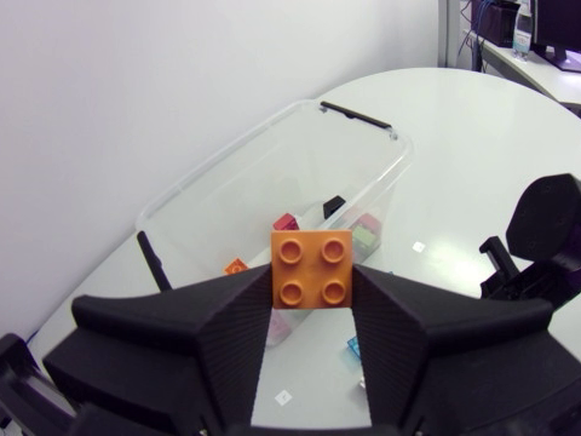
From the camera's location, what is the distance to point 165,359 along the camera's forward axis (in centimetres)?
4.5

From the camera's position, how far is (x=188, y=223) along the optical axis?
33.2 cm

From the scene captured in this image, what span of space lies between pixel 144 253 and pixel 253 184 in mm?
179

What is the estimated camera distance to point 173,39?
41.0 cm

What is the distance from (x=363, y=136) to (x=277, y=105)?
0.421 meters

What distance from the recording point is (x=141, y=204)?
1.782 feet

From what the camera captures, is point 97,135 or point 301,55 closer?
point 97,135

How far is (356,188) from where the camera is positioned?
38.6 cm

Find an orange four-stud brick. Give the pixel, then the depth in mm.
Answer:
(312, 269), 106 mm

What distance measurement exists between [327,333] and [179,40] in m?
0.563

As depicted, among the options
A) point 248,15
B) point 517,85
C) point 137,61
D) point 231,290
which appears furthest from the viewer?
point 517,85

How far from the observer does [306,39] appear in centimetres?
60.5

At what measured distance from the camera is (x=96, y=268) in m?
0.519

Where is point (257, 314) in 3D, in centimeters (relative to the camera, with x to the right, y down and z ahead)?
(-1.1, 3.1, 8.4)

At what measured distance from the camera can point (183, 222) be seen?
1.073 feet

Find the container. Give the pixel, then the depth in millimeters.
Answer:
[299,139], 383 millimeters

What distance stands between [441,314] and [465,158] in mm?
526

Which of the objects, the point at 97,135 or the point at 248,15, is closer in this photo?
the point at 97,135

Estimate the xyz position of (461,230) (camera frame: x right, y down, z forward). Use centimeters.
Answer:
(26.4, 2.4, 36.7)
